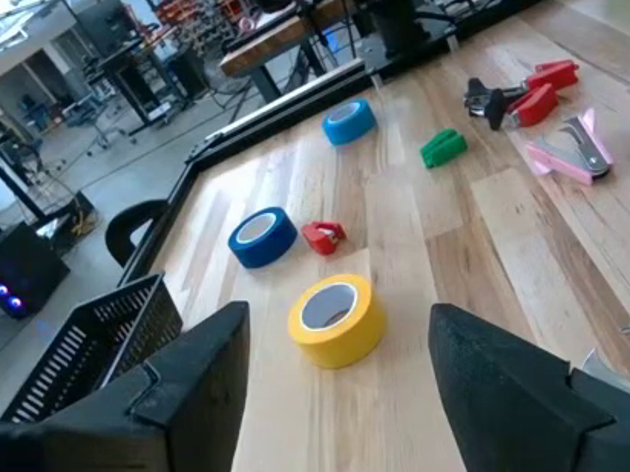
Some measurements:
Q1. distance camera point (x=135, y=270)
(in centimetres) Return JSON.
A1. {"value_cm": 57.2}

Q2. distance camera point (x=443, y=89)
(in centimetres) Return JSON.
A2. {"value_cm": 57.0}

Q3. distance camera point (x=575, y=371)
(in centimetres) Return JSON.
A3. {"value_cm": 7.4}

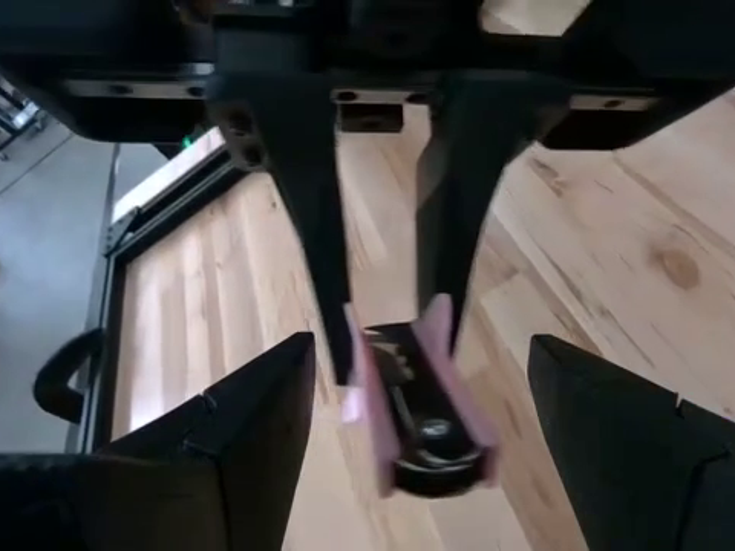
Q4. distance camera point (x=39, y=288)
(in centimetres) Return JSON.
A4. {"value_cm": 305.4}

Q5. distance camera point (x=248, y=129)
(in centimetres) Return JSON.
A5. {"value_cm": 12.5}

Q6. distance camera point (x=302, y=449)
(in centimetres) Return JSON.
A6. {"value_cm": 9.8}

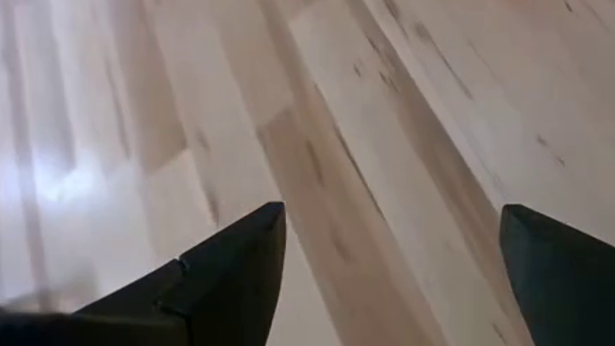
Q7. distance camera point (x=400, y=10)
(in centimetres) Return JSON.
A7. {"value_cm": 22.6}

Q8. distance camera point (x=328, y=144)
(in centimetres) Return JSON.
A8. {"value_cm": 23.0}

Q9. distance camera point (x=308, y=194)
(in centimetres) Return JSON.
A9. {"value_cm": 22.9}

